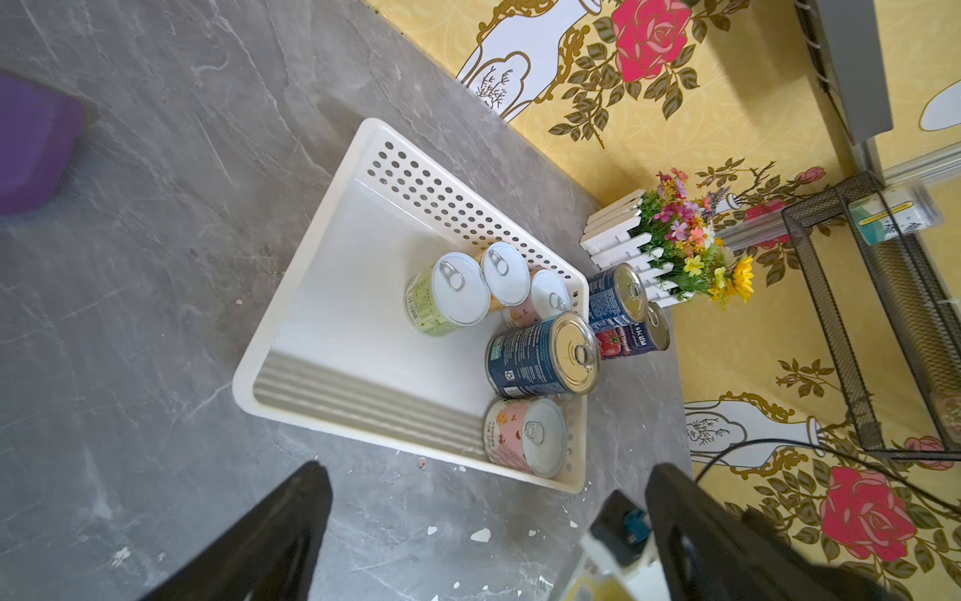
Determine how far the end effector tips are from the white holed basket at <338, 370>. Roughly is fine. approx. 259 millimetres
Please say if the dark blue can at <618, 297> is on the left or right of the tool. right
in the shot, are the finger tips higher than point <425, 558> yes
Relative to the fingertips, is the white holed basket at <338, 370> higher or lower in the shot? higher
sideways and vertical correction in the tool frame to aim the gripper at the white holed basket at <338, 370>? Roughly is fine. 135 millimetres to the left, then 116 millimetres down
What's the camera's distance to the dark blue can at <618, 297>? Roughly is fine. approx. 468 millimetres
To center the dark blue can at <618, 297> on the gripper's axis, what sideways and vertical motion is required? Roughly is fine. 190 millimetres to the right, then 130 millimetres down
